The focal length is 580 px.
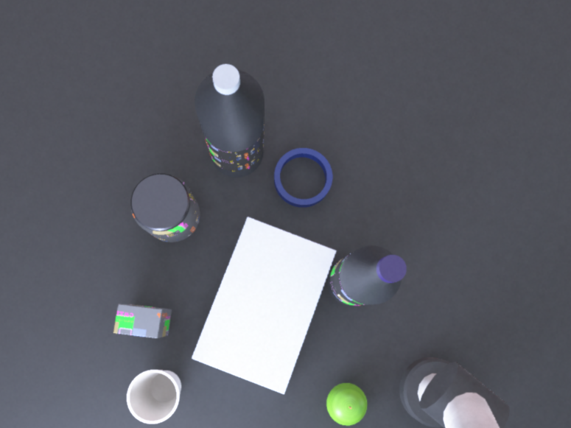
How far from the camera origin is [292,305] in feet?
2.801

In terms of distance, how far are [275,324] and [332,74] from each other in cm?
43.4

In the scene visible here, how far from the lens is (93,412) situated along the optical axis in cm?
87.8

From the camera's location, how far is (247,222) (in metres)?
0.871

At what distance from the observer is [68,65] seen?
0.966 metres

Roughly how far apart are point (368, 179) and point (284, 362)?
32.8cm

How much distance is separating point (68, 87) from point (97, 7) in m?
0.149

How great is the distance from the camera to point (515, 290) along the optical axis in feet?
3.074

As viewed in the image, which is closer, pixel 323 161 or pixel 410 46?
pixel 323 161

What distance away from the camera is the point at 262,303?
0.852 m

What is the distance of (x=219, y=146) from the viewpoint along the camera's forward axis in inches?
30.66

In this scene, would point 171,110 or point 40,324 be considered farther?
point 171,110

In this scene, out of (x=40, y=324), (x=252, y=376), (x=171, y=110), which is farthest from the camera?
(x=171, y=110)

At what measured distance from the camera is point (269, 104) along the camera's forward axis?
0.971 metres

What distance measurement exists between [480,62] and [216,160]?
494 millimetres

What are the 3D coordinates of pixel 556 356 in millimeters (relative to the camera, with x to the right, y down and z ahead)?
(434, 229, 922)

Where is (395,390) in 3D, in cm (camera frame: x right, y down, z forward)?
(17.2, 27.6, 90.3)

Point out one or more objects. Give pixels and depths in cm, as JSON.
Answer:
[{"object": "jar", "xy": [165, 207], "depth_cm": 81.2}, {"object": "box", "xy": [142, 320], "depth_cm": 81.2}]
